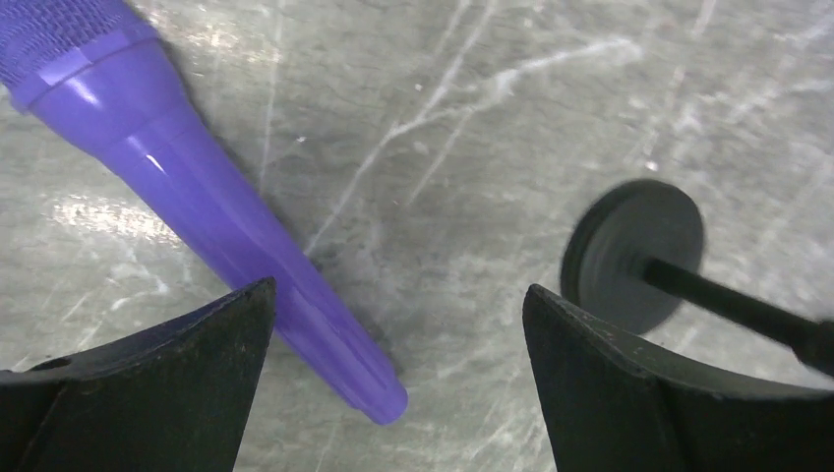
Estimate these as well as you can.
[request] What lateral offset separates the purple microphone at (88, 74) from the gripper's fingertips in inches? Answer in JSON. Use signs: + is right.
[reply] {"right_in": -3.7}
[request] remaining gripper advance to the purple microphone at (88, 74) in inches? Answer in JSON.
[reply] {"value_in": 1.4}
